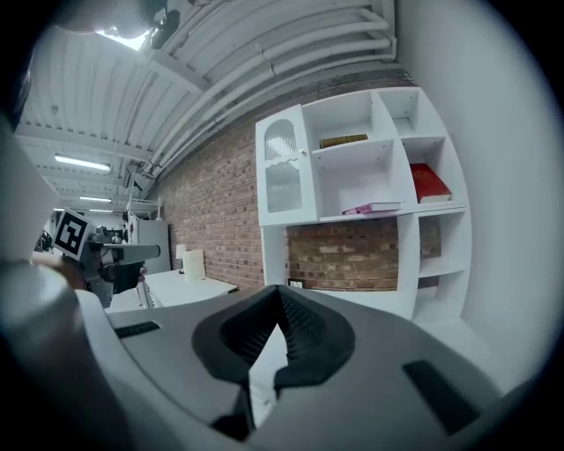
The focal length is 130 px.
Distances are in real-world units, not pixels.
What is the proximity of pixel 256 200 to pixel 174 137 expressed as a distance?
1.648 meters

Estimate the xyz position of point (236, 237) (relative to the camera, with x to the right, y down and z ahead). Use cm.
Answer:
(-40.0, 14.9, 119.6)

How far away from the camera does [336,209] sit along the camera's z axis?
29.67 inches

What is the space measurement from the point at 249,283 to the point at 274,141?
1.116 m

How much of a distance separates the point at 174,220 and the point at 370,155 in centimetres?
261.0

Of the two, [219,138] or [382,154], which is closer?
[382,154]

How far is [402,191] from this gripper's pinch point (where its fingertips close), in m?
0.673

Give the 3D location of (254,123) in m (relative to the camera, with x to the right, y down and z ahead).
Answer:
(-0.260, -0.990, 1.168)

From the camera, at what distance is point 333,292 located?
2.525 ft

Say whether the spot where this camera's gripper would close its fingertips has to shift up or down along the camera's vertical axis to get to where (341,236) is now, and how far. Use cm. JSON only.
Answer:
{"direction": "down", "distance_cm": 4.3}

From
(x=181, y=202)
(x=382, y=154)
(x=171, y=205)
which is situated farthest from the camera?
(x=171, y=205)

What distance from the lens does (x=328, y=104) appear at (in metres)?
0.579

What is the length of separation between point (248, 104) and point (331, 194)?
1382 mm

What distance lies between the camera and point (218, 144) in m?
1.407

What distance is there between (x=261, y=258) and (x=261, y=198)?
22.58 inches

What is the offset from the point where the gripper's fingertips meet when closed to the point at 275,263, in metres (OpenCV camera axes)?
(-0.020, 0.199, 0.662)

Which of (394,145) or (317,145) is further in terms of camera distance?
(317,145)

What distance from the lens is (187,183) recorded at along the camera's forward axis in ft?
5.603

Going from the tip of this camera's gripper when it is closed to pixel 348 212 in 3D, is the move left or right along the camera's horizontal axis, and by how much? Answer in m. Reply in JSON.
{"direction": "right", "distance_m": 0.332}

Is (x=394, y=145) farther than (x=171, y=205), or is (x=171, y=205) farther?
(x=171, y=205)

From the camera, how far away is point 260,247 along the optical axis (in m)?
1.073

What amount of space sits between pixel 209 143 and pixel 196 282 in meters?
1.721

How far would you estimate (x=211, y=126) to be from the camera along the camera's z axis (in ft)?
4.294

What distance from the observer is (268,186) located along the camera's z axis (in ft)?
2.212

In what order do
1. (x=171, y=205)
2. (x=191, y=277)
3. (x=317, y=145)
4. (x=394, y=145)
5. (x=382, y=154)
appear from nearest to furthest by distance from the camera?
(x=394, y=145) → (x=382, y=154) → (x=317, y=145) → (x=191, y=277) → (x=171, y=205)

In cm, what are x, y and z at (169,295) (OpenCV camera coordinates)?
(-93.1, 62.8, 85.1)

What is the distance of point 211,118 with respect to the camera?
1.219 meters
